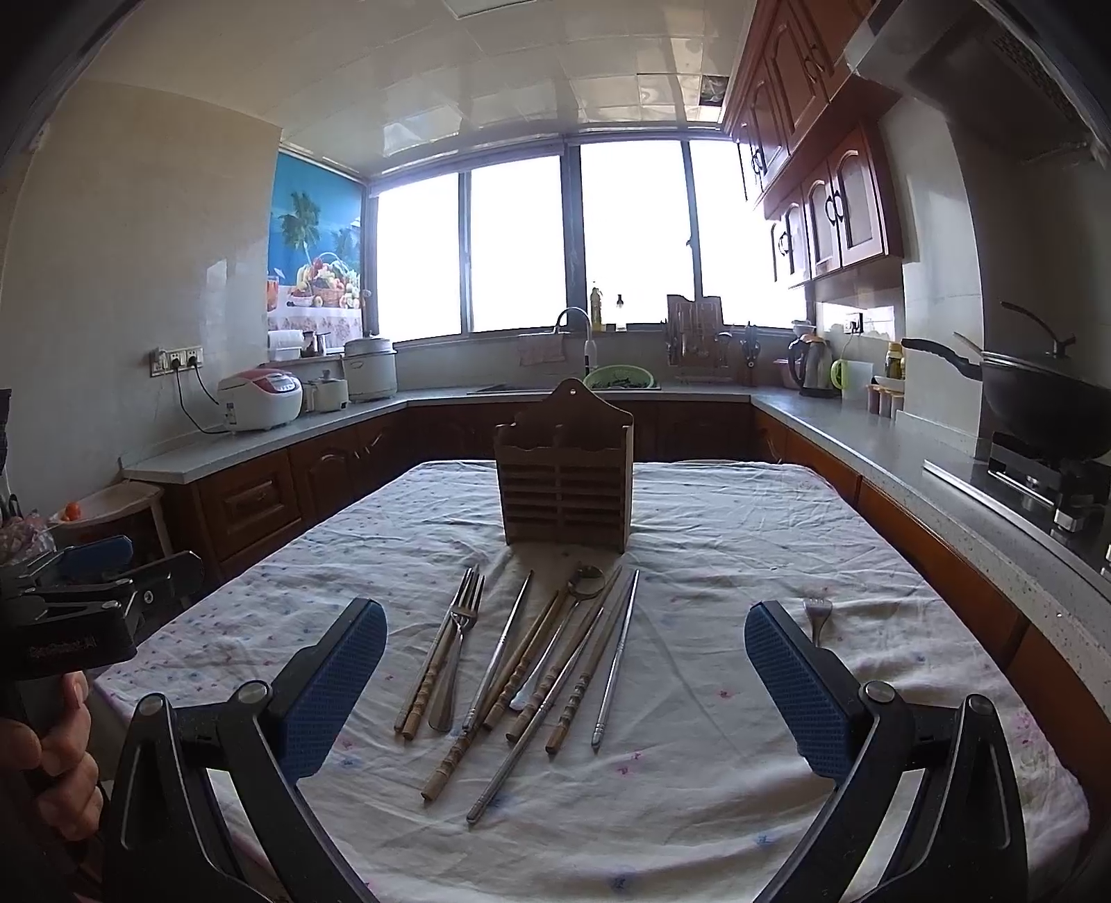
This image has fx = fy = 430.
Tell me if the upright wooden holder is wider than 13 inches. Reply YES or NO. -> NO
